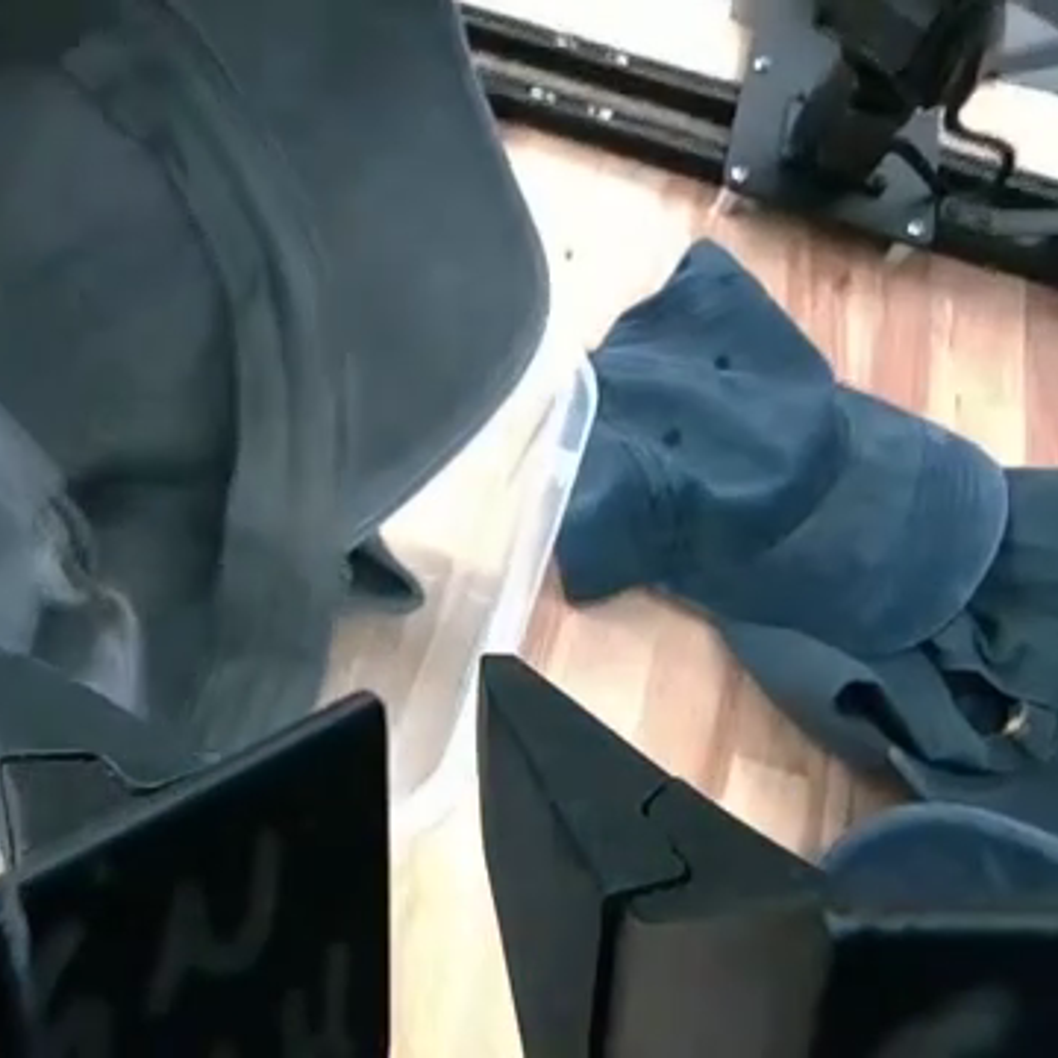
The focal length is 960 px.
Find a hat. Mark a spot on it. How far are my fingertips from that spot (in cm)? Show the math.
Where the fingertips would meet: at (504, 704), depth ~ 11.0 cm
Hat: at (777, 501), depth ~ 43.2 cm
Ahead = object depth - fingertip depth = 43.2 - 11.0 = 32.2 cm
Right of the fingertips ~ 15.4 cm
Down from the fingertips ~ -3.6 cm
Total distance = sqrt(ahead**2 + right**2 + down**2) = sqrt(32.2**2 + 15.4**2 + (-3.6)**2) = 35.9 cm
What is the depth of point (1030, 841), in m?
0.36
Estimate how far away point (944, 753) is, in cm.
41.2
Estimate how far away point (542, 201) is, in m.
0.58
